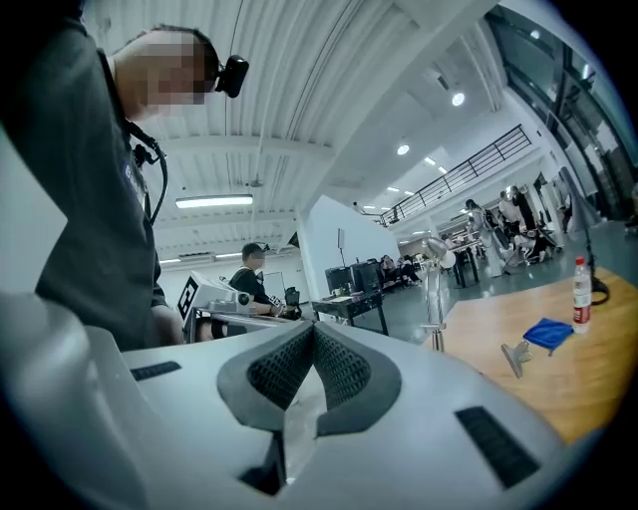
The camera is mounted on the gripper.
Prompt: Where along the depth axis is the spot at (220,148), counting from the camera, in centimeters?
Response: 133.5

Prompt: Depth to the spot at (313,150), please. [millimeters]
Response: 1776

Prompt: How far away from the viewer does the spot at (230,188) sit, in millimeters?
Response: 2191

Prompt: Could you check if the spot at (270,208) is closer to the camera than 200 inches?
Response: yes

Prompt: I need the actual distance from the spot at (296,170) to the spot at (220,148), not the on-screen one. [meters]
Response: 1.186

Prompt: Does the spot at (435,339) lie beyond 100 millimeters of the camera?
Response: yes

